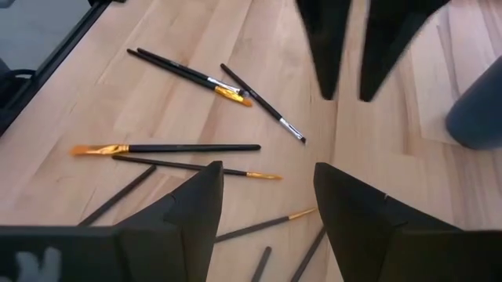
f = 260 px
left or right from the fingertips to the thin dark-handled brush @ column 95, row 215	Left
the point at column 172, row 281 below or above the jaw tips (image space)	Below
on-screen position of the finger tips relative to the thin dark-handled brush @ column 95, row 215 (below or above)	Above
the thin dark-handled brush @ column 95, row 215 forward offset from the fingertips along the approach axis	8.8cm
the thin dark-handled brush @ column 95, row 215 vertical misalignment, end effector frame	8.2cm down
